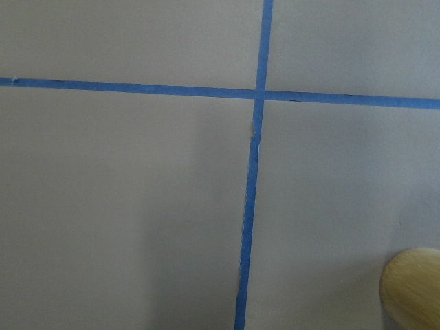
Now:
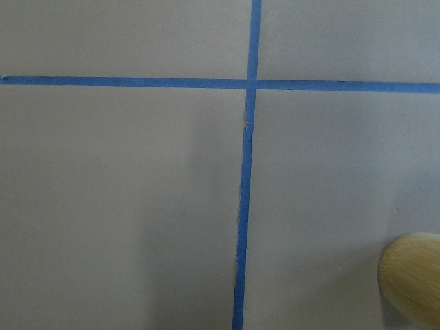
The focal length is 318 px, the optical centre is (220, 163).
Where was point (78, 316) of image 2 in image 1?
[81, 319]
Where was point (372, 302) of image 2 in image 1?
[373, 314]
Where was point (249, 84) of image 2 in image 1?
[257, 95]
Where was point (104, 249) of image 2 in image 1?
[109, 254]
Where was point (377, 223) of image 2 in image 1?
[380, 237]
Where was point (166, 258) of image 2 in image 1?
[170, 264]
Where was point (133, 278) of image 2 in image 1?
[137, 283]
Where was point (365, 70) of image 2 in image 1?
[372, 84]
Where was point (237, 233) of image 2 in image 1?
[241, 242]
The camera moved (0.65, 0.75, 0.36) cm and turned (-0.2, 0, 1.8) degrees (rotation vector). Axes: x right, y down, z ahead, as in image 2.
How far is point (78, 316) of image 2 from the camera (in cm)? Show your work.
In image 1: (81, 319)
Lens distortion: small
Corrected for the turn = (81, 319) rotated by (0.2, 0, -1.8) degrees = (86, 322)
Parallax in x = 86 - 78 = 8 px, too small to triangulate
Depth by eye ~ 33.5 cm
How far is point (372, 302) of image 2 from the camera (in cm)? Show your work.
In image 1: (373, 314)
Lens distortion: small
Corrected for the turn = (373, 314) rotated by (0.2, 0, -1.8) degrees = (377, 308)
Parallax in y = 308 - 302 = 6 px, too small to triangulate
Depth by eye ~ 30.3 cm
